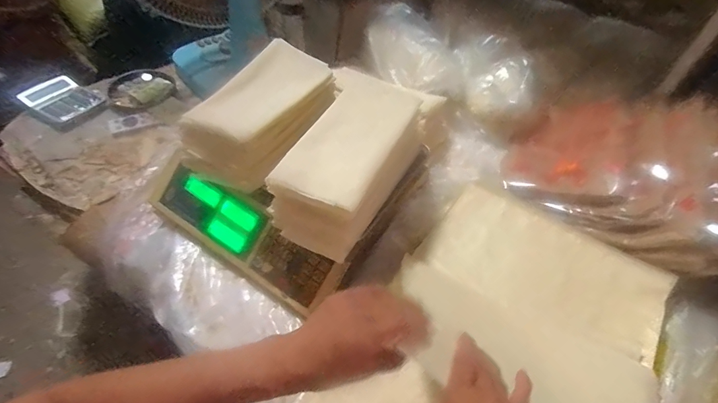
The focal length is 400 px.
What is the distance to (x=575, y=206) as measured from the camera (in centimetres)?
66.0

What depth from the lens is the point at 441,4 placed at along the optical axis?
3.475 feet

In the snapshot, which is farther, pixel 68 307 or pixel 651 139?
pixel 68 307

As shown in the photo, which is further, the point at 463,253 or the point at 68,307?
the point at 68,307

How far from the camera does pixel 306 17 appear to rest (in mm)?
1002

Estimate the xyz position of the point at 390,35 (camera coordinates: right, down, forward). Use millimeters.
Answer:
(69, -364, 879)

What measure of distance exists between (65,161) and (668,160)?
3.485ft

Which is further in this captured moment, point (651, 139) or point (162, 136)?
point (162, 136)

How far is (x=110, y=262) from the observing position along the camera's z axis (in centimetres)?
64.4

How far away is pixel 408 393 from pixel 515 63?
640mm

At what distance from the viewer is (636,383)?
19.31 inches

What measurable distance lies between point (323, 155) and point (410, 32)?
1.629ft

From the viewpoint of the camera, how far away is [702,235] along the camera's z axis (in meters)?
0.559

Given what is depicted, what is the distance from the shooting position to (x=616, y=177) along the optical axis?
65.9 cm

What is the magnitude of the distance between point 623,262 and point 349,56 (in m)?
0.717

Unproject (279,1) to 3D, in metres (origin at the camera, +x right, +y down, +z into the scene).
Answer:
(-0.193, -0.487, 0.980)

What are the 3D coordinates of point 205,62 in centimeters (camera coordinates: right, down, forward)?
(-35.4, -32.1, 93.4)

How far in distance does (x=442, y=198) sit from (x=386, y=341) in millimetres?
415

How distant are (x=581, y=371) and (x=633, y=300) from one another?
15.3cm

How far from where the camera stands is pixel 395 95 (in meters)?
0.616

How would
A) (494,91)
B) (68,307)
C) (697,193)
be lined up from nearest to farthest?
1. (697,193)
2. (494,91)
3. (68,307)

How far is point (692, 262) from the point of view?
569 mm

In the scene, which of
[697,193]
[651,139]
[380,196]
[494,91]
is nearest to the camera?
[380,196]
